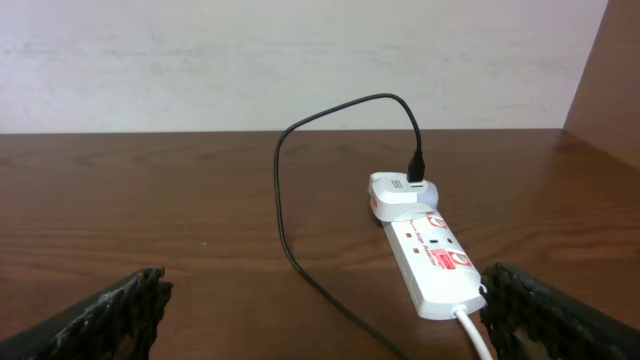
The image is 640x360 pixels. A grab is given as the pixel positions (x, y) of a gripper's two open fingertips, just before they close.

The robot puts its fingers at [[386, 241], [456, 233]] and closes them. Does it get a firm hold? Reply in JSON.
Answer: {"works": true}

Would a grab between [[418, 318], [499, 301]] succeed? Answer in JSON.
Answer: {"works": false, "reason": "slips"}

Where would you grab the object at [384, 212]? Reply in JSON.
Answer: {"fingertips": [[367, 208], [443, 207]]}

